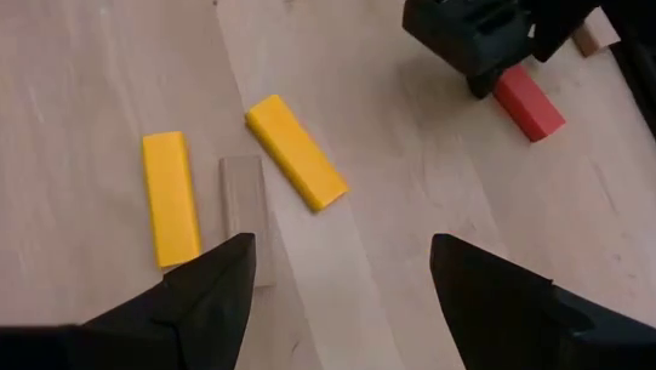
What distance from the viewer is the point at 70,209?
21.2cm

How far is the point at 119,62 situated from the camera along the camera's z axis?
0.24m

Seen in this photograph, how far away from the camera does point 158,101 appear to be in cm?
23.6

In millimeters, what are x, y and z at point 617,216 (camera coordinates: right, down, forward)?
(205, 22, 285)

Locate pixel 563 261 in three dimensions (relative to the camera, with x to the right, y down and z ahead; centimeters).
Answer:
(15.7, 5.1, 26.8)

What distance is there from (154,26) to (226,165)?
10.7cm

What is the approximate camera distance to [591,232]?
278 mm

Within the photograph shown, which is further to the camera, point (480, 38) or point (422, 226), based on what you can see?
point (422, 226)

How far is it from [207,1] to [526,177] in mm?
249

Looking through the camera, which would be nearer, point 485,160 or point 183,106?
point 183,106

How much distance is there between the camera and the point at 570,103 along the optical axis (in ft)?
0.98

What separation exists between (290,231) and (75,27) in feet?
0.60

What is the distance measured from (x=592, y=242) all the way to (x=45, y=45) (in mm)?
378

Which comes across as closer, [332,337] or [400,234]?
[332,337]

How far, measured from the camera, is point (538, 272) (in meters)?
0.26

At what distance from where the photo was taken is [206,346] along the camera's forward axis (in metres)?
0.07

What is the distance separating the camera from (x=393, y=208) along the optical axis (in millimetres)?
252
